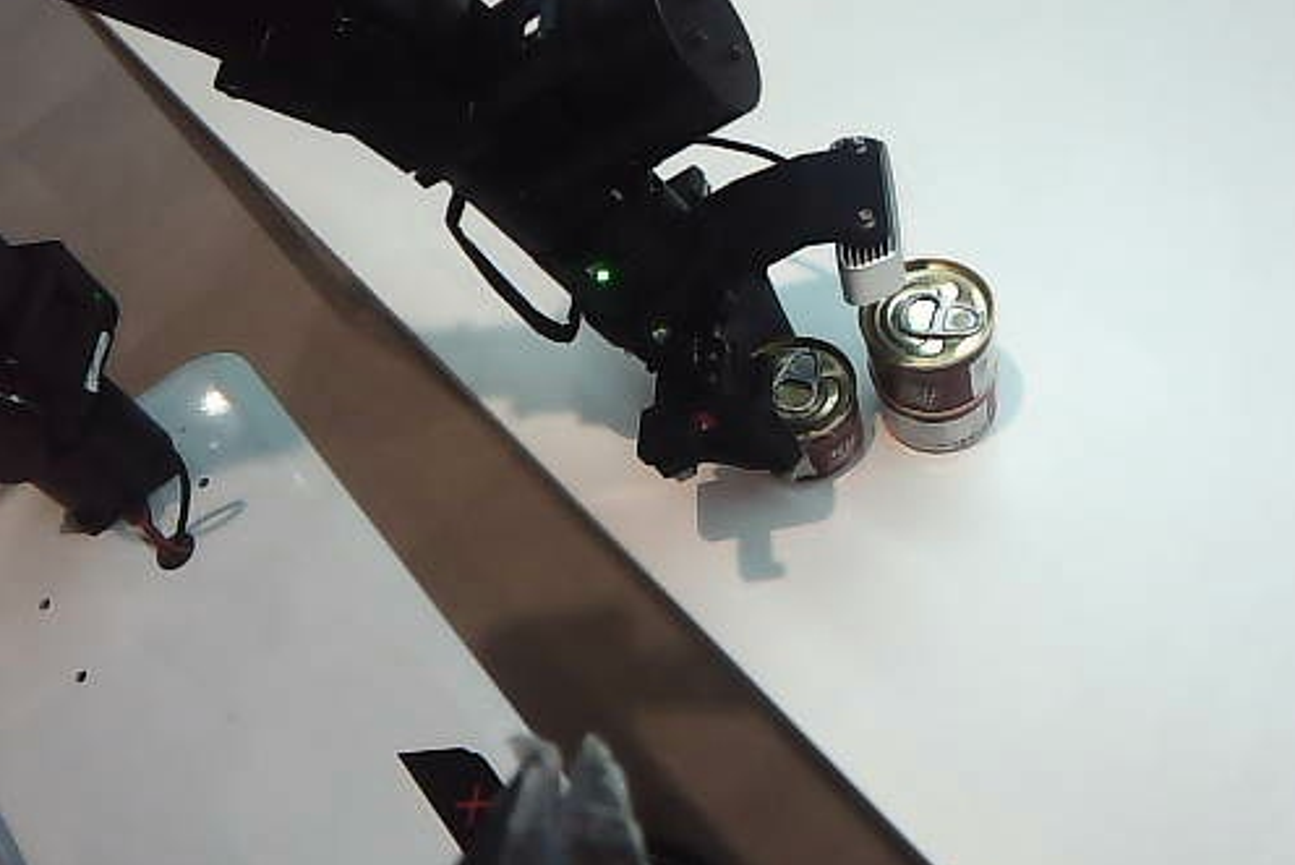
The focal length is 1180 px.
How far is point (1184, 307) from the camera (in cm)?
53.6
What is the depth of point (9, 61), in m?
2.41
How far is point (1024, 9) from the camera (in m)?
0.66
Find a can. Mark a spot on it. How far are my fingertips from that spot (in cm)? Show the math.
Where the fingertips would meet: at (569, 769), depth ≈ 9.6 cm
Can: at (808, 375), depth ≈ 50.5 cm
Forward = object depth − fingertip depth = 50.5 − 9.6 = 40.9 cm
Right of the fingertips ≈ 6.3 cm
Down from the fingertips ≈ -0.8 cm
Total distance = √(forward² + right² + down²) = √(40.9² + 6.3² + (-0.8)²) = 41.4 cm
